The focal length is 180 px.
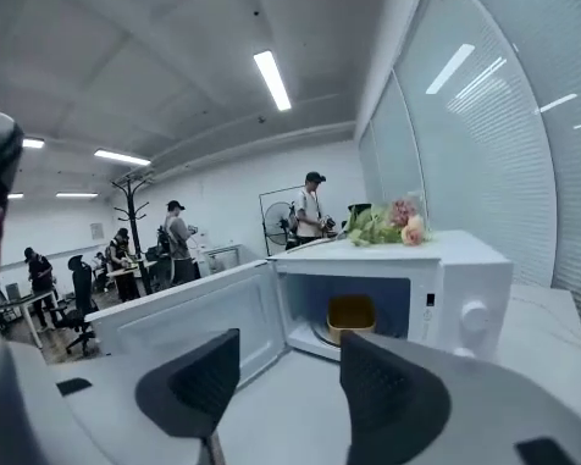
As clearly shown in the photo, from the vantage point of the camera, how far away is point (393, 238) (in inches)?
16.16

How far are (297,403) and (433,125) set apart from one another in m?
1.878

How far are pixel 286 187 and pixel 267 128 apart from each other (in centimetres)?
156.7

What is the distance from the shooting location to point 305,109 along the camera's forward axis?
3.923 metres

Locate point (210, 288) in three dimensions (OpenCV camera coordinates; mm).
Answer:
(-153, 106, 326)

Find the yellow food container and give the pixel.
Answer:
[350, 315]

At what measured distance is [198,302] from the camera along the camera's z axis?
303 millimetres

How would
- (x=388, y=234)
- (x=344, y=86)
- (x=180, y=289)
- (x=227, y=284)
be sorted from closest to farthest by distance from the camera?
1. (x=180, y=289)
2. (x=227, y=284)
3. (x=388, y=234)
4. (x=344, y=86)

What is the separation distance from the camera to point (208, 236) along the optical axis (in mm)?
5105

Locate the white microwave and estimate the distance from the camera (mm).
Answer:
(453, 278), 217 mm

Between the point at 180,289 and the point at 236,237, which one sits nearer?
the point at 180,289

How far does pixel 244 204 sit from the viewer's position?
188.97 inches

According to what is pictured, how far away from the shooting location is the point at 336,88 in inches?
134.60

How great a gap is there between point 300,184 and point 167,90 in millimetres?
3571

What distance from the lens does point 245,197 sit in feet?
15.697

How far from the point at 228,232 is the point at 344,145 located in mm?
3730

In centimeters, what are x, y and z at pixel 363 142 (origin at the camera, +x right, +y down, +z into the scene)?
(145.7, -183.7, 343.1)

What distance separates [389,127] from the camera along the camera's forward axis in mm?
2007

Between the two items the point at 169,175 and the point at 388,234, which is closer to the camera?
the point at 388,234
